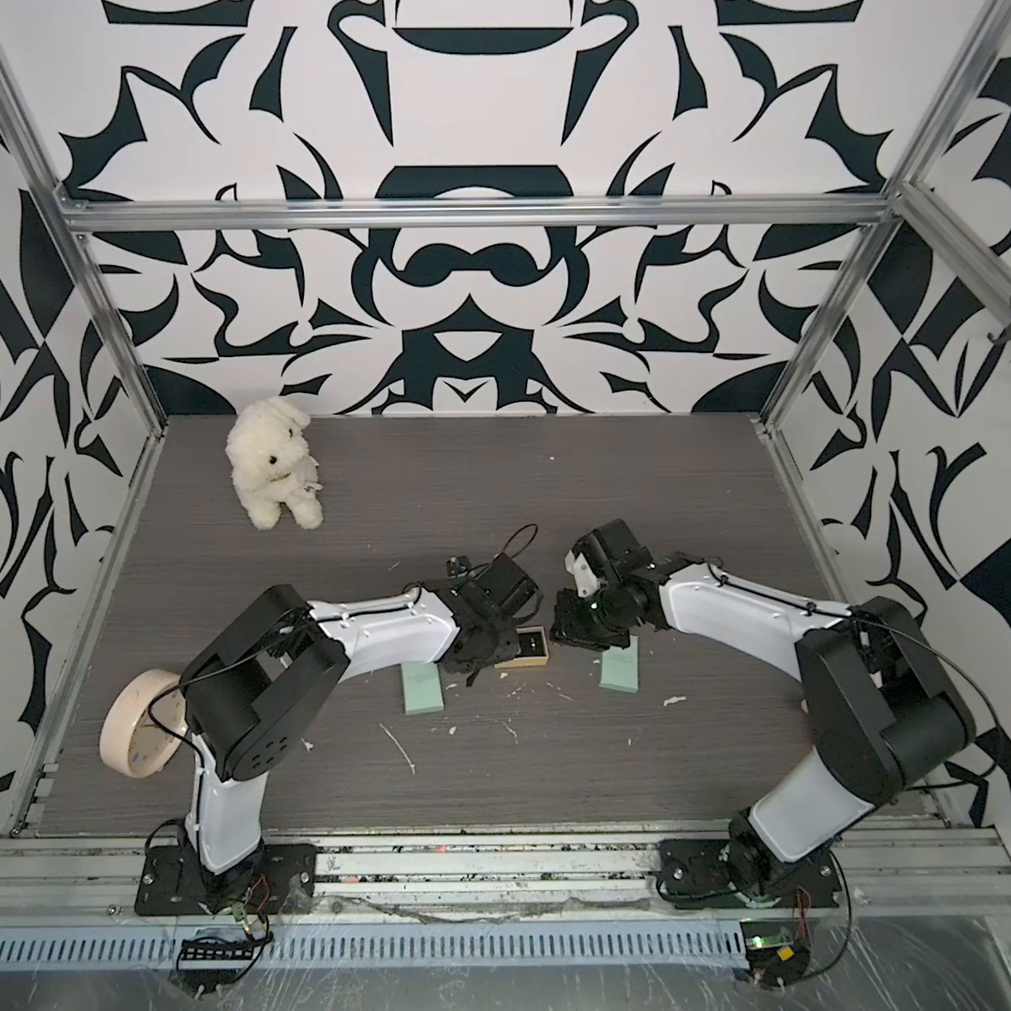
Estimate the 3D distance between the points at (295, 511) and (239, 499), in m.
0.09
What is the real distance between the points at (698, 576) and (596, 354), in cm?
61.3
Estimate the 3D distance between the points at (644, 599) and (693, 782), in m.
0.31
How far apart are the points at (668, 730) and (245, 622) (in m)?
0.63
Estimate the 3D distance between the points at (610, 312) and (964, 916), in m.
0.91
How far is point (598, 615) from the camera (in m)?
0.80
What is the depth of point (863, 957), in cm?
71.0
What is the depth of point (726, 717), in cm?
88.8
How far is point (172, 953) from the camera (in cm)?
71.2
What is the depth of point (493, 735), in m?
0.87
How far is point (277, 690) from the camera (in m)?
0.49
